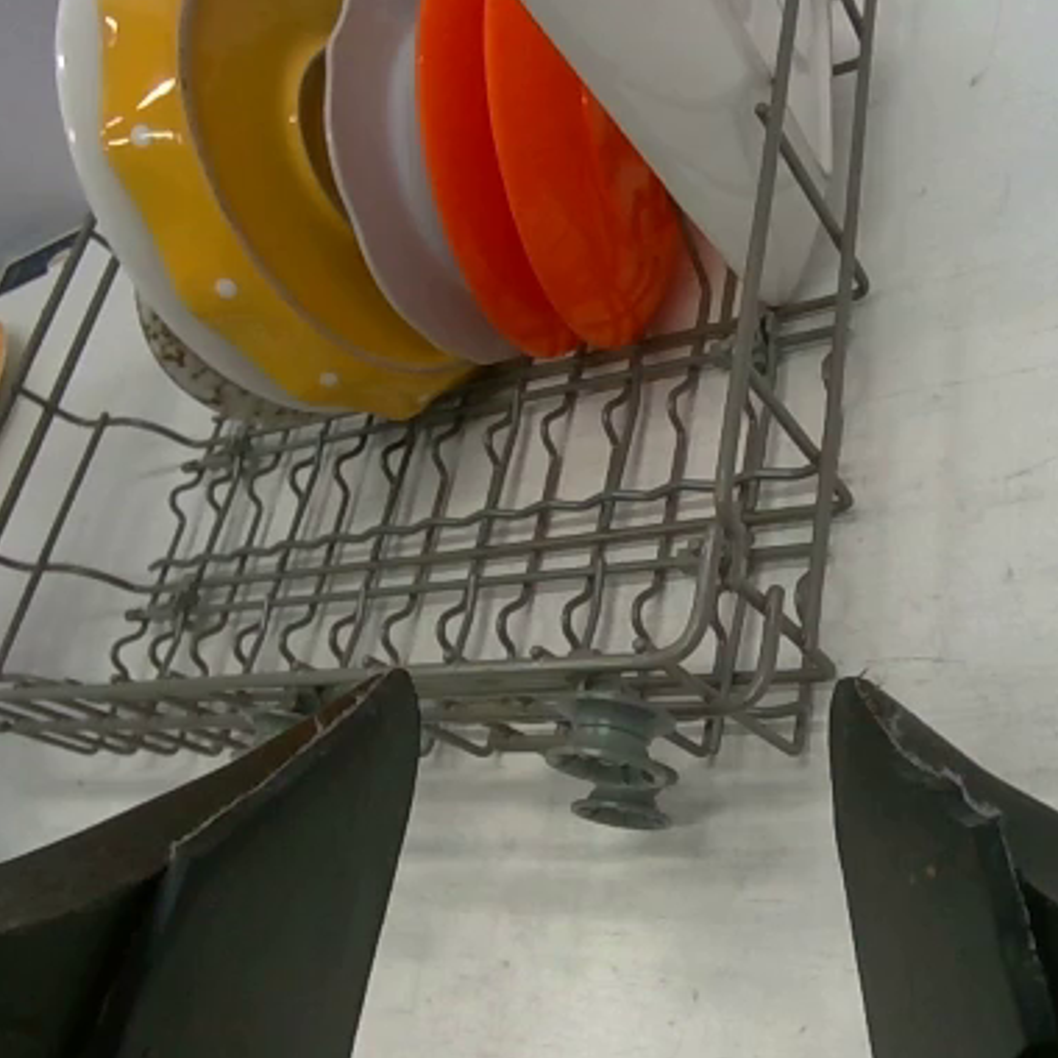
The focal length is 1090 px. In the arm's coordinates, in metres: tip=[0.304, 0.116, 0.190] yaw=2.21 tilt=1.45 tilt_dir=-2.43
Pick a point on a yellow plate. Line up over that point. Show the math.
Yellow plate: pixel (260, 274)
Where the gripper would land: (993, 951)
Error right in the image ≈ -0.170 m
Error up in the image ≈ 0.207 m
Image right, in the arm's axes = (cos(yaw), sin(yaw)) = (cos(2.21), sin(2.21)) = (-0.597, 0.803)
Image up, in the arm's axes = (-sin(yaw), cos(yaw)) = (-0.803, -0.597)
Move = error right × image right + error up × image up = -0.170 × (-0.597, 0.803) + 0.207 × (-0.803, -0.597) = (-0.065, -0.260) m
Target = tip + move = (0.304, 0.116) + (-0.065, -0.260) = (0.239, -0.144) m
Distance to move = √((-0.065)² + (-0.260)²) = 0.268 m
Lined up already (within 0.02 m)? 0.268 ≥ 0.02, so no
